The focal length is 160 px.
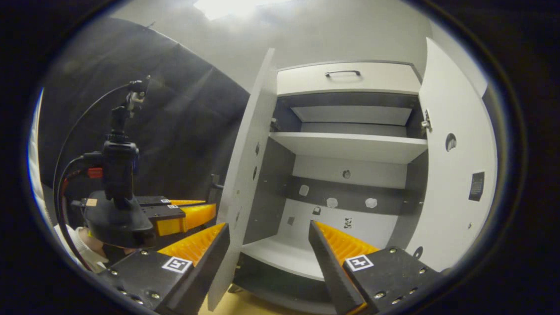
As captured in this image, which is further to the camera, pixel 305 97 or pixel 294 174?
pixel 294 174

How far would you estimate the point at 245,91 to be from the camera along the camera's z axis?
3.631 ft

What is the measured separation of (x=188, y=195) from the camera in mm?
794

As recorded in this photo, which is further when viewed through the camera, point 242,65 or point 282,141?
point 242,65

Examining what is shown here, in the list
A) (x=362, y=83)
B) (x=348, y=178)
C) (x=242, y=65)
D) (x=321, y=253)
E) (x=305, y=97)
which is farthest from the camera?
(x=242, y=65)

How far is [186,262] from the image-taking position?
0.058 m

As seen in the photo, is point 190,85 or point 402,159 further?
point 190,85

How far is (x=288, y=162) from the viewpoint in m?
0.729

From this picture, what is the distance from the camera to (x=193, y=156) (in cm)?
80.9

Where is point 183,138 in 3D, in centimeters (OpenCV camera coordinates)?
(-52.0, -12.0, 73.5)

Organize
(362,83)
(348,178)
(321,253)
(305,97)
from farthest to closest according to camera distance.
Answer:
(348,178) → (305,97) → (362,83) → (321,253)

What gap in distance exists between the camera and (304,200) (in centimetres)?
73.1

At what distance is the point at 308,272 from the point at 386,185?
1.606ft

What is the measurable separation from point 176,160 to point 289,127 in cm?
61.4

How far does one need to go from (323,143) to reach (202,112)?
72.0 centimetres

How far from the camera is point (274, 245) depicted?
1.856 ft

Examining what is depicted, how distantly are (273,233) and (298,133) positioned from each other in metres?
0.570

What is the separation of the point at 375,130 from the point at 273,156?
48.0 centimetres

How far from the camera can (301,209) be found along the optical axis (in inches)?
28.47

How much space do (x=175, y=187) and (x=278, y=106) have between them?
0.710 m

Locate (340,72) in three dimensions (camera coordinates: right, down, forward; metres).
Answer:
(0.214, -0.330, 0.443)

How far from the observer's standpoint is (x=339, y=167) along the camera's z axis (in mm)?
692

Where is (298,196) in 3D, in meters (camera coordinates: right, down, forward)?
(0.092, 0.214, 0.750)
